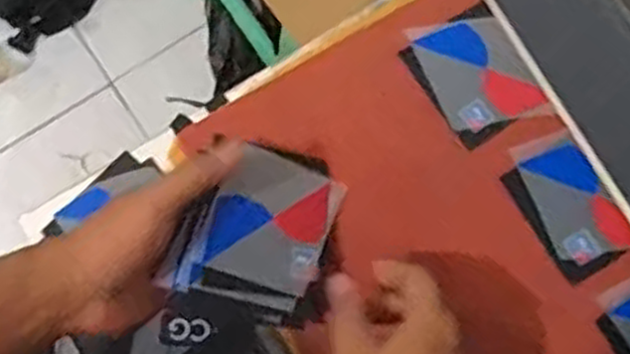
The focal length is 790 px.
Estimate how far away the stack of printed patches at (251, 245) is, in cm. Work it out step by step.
Opposite edges: (305, 155), (256, 315)
Real size: about 10.9 cm
Size in pixels = sqrt((305 - 256)^2 + (315 - 155)^2) = 167 px
Depth = focal length * real size / size in pixels = 790 * 10.9 / 167 = 51.6 cm
